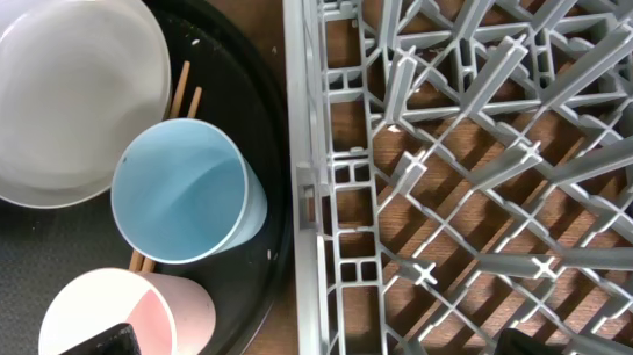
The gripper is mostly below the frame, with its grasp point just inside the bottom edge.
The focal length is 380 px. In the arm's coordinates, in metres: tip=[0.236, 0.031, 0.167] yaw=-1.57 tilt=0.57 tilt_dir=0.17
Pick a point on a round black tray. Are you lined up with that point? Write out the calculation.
Round black tray: at (18, 255)
Going straight down, the gripper lands at: (340, 290)
Offset right in the picture ≈ -0.258 m
Offset up in the picture ≈ 0.021 m
Picture right, in the arm's axes = (cos(yaw), sin(yaw)) = (cos(-1.57), sin(-1.57)) = (0.001, -1.000)
Picture up, in the arm's axes = (-sin(yaw), cos(yaw)) = (1.000, 0.001)
Move = offset right · picture right + offset up · picture up = -0.258 · (0.001, -1.000) + 0.021 · (1.000, 0.001) = (0.021, 0.258) m
Goal = tip + move = (0.236, 0.031) + (0.021, 0.258) = (0.257, 0.289) m
Distance to move = √(0.021² + 0.258²) = 0.259 m
Lined up (within 0.02 m)? 0.259 ≥ 0.02, so no
